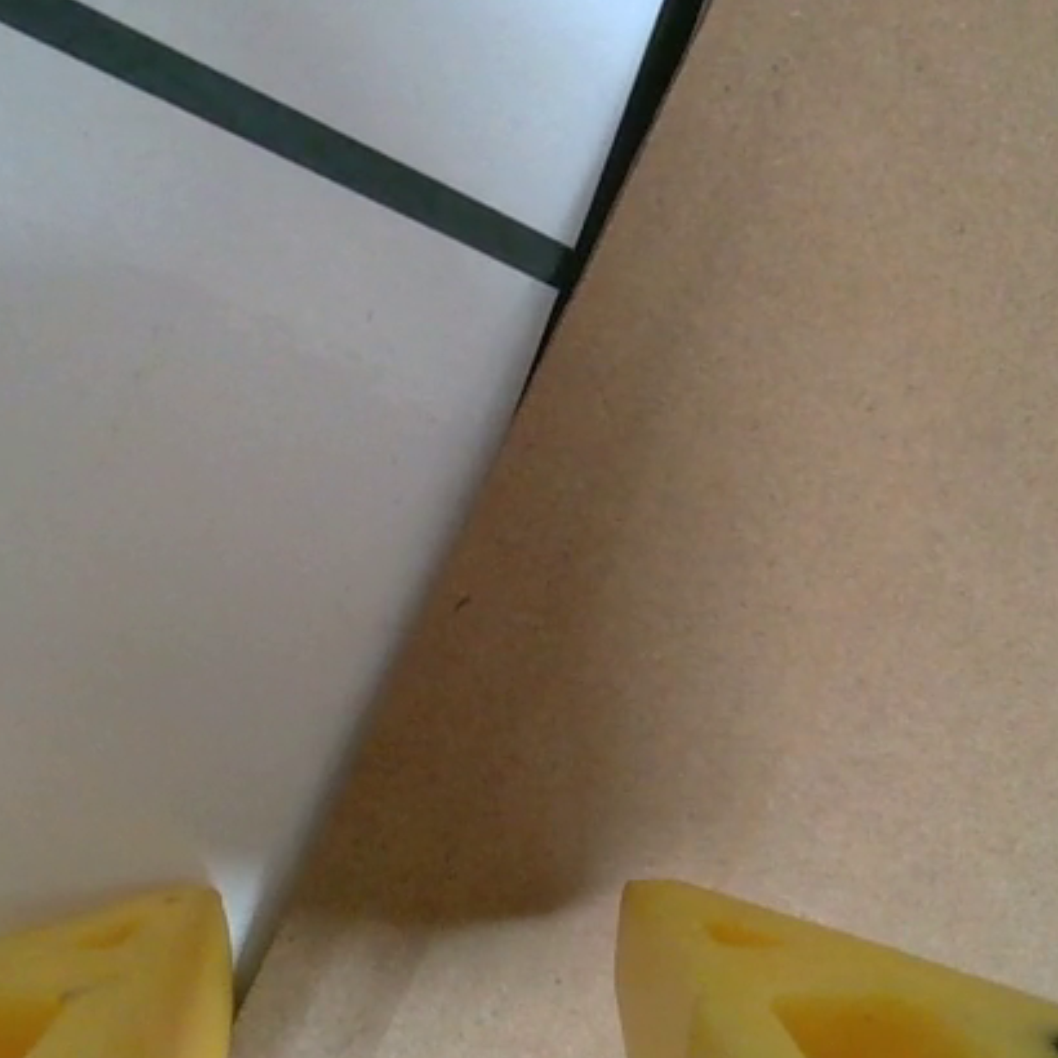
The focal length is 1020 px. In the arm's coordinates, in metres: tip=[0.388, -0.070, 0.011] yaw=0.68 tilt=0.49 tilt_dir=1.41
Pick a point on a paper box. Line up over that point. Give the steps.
Paper box: pixel (873, 445)
Going straight down, the gripper lands at: (399, 904)
Gap right in the image: about 0.053 m
Gap up in the image: about 0.043 m
Image right, in the arm's axes = (cos(yaw), sin(yaw)) = (cos(0.68), sin(0.68)) = (0.778, 0.629)
Image up, in the arm's axes = (-sin(yaw), cos(yaw)) = (-0.629, 0.778)
Move = gap right * image right + gap up * image up = 0.053 * (0.778, 0.629) + 0.043 * (-0.629, 0.778) = (0.014, 0.067) m
Goal = tip + move = (0.388, -0.070) + (0.014, 0.067) = (0.402, -0.003) m
Length of the move = sqrt(0.014^2 + 0.067^2) = 0.068 m
Already lined up (within 0.02 m)? 0.068 >= 0.02, so no
